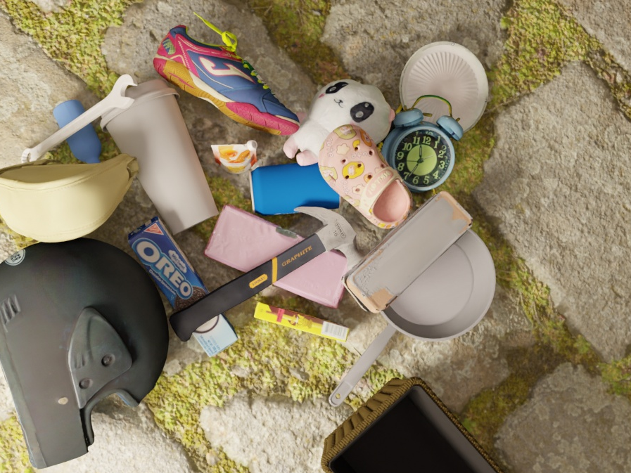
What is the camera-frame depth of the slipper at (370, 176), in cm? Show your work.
Opposite edges: (329, 134), (398, 224)
Physical span across the line of sight: about 17.1 cm
Apparent span = sqrt((398 - 329)^2 + (224 - 134)^2) = 113 px
Focal length: about 650 px
Distance from the camera = focal length * physical span / apparent span = 650 * 17.1 / 113 = 98.4 cm
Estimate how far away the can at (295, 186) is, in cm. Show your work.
Opposite edges: (251, 202), (338, 194)
Physical span across the line of sight: about 13.9 cm
Apparent span = sqrt((338 - 251)^2 + (202 - 194)^2) = 87 px
Distance from the camera = focal length * physical span / apparent span = 650 * 13.9 / 87 = 103.9 cm
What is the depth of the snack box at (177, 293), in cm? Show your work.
Opposite edges: (141, 225), (225, 348)
Physical span across the line of sight: about 23.0 cm
Apparent span = sqrt((225 - 141)^2 + (348 - 225)^2) = 149 px
Distance from the camera = focal length * physical span / apparent span = 650 * 23.0 / 149 = 100.3 cm
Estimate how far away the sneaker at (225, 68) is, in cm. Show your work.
Opposite edges: (159, 44), (299, 127)
Physical span across the line of sight: about 24.5 cm
Apparent span = sqrt((299 - 159)^2 + (127 - 44)^2) = 163 px
Distance from the camera = focal length * physical span / apparent span = 650 * 24.5 / 163 = 97.7 cm
